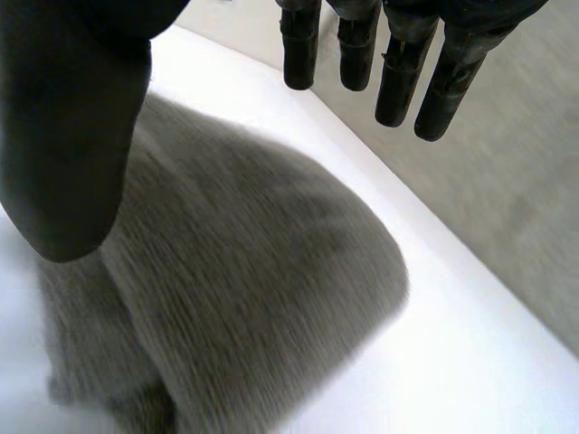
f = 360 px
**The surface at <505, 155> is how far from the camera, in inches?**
Approx. 23.7 in

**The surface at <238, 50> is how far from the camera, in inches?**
Approx. 30.5 in

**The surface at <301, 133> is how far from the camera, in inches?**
Approx. 24.7 in

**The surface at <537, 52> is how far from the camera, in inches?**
Approx. 22.5 in

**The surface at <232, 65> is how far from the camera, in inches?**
Approx. 27.5 in

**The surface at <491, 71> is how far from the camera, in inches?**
Approx. 24.3 in

